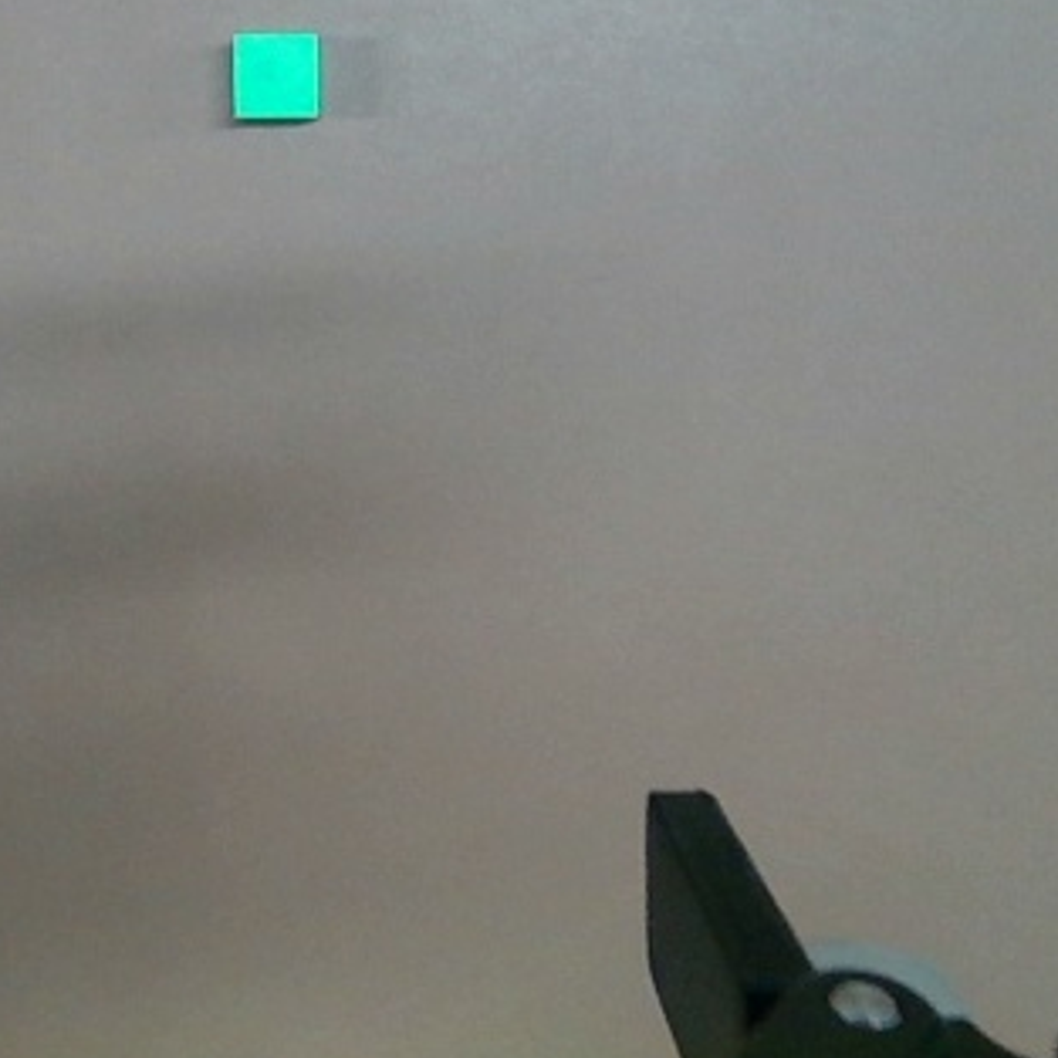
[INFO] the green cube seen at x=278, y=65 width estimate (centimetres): 4
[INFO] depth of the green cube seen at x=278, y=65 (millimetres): 555
